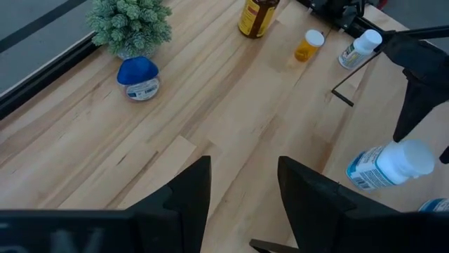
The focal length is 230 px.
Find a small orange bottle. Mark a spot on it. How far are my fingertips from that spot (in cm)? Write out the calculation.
Where the fingertips would meet: pixel (247, 168), depth ≈ 11.0 cm
Small orange bottle: pixel (307, 46), depth ≈ 53.4 cm
Ahead = object depth - fingertip depth = 53.4 - 11.0 = 42.4 cm
Right of the fingertips ≈ 18.2 cm
Down from the fingertips ≈ -21.2 cm
Distance = sqrt(ahead^2 + right^2 + down^2) = sqrt(42.4^2 + 18.2^2 + (-21.2)^2) = 50.8 cm
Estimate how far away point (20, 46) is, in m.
1.341
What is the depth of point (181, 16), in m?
0.555
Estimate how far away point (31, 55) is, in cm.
133.1
